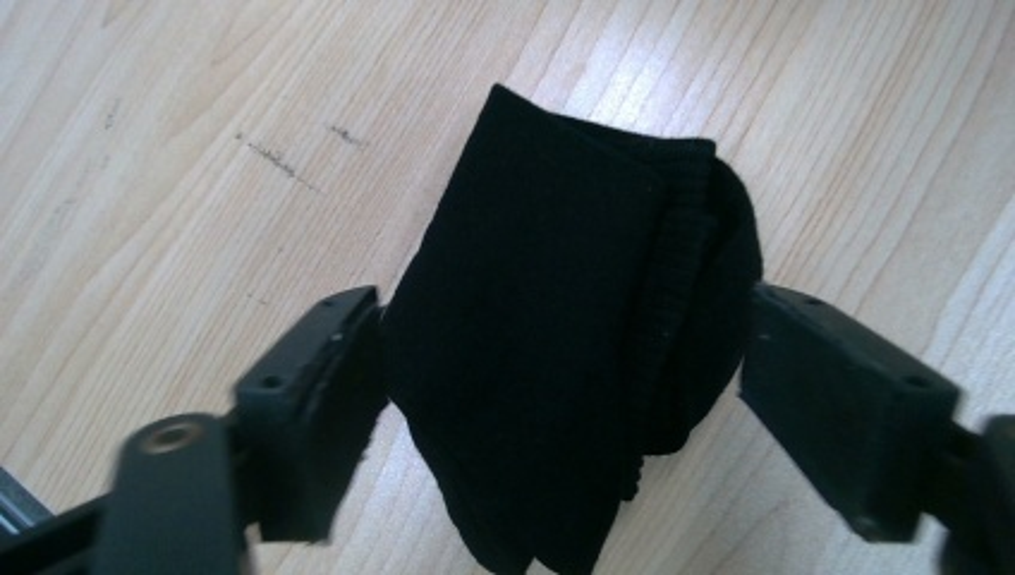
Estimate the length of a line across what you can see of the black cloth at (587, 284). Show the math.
Physical size ≈ 12.7 cm
Endpoints: (466, 539), (657, 139)
Size in pixels = √((657 - 466)² + (539 - 139)²) = 443 px
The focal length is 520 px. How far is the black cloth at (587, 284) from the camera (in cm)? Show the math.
Distance from the camera = focal length × physical size / size in pixels = 520 × 12.7 / 443 = 14.9 cm
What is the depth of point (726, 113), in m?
0.154
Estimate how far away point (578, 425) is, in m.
0.140
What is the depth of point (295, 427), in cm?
6.5
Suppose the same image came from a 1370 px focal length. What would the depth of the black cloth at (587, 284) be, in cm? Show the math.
Distance from the camera = focal length × physical size / size in pixels = 1370 × 12.7 / 443 = 39.3 cm
